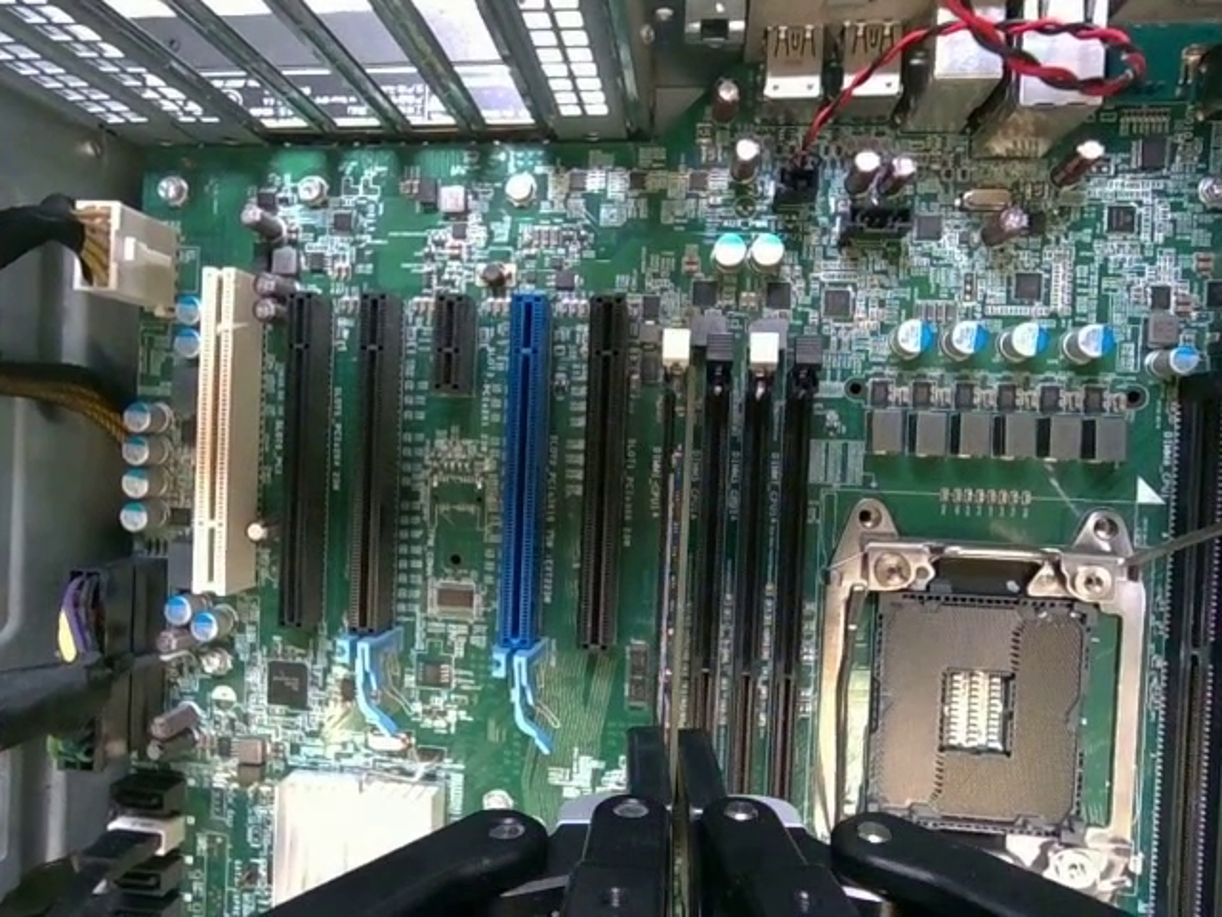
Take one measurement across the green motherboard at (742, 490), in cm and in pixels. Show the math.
Actual size ≈ 23.4 cm
Endpoints: (267, 515), (1174, 469)
Size in the image = √((1174 − 267)² + (515 − 469)²) = 908 px
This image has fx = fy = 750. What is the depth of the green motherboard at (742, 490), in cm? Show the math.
Depth = focal length × actual size / size in the image = 750 × 23.4 / 908 = 19.3 cm
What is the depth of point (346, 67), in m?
0.168
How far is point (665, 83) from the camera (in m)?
0.196
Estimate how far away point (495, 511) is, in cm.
20.3
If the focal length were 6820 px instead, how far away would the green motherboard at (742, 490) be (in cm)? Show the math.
Depth = focal length × actual size / size in the image = 6820 × 23.4 / 908 = 175.8 cm
